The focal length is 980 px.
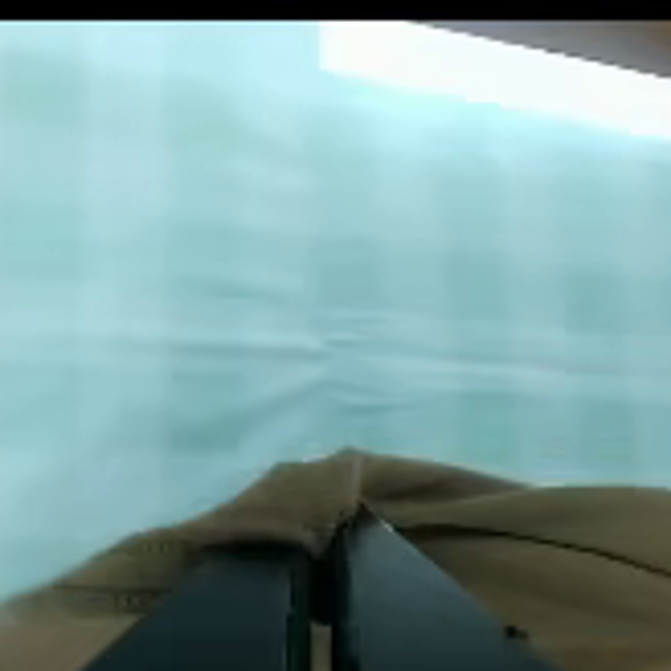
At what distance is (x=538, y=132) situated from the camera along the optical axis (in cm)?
57.1

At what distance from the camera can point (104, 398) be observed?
17.26 inches

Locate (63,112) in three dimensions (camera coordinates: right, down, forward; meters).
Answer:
(-0.128, -0.105, 0.467)

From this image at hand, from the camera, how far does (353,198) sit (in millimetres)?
514

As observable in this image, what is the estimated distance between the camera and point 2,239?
1.447ft

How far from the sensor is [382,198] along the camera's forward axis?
52.1cm

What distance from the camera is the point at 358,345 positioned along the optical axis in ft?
1.618

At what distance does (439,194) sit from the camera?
0.535 metres

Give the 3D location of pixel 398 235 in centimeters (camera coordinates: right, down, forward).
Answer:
(3.3, -5.3, 51.9)

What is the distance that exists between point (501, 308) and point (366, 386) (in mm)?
94

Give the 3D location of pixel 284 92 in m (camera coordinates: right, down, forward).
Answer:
(-0.026, -0.126, 0.514)

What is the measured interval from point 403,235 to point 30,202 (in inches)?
7.38

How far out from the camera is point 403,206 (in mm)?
524

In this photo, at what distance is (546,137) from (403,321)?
15.3cm

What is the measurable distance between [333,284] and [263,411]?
0.077 metres

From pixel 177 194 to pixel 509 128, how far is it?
200mm

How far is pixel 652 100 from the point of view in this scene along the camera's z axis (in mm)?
610

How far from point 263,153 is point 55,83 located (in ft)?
0.343
